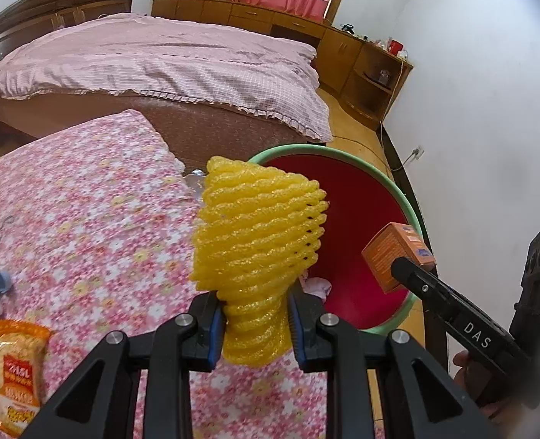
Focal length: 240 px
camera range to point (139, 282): 16 centimeters
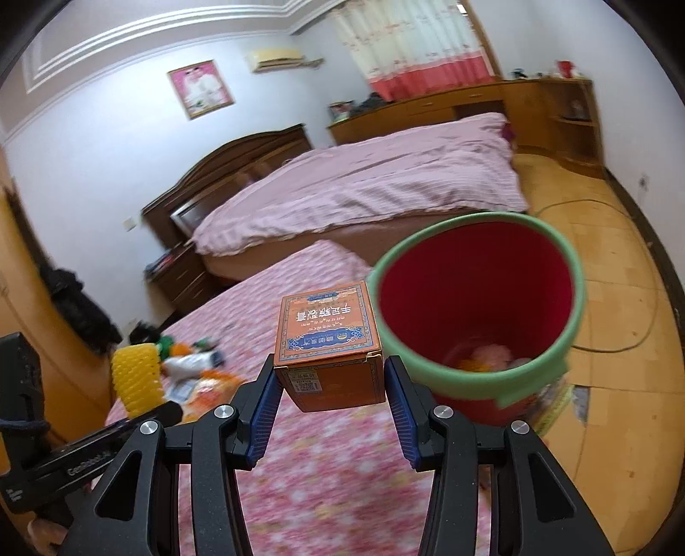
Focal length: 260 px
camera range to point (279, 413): 24 centimeters
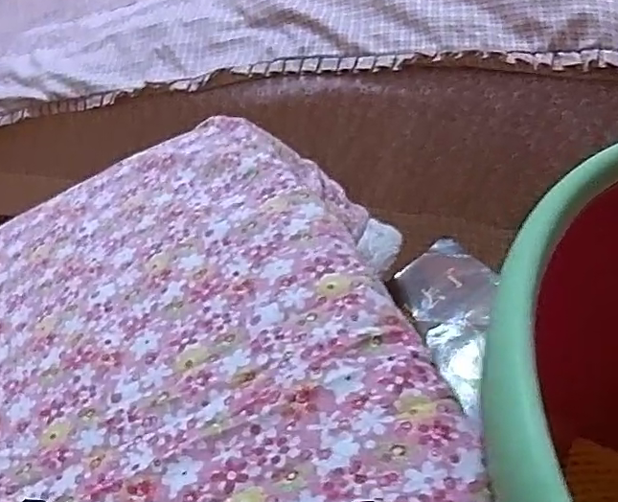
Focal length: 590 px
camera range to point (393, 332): 21 centimeters
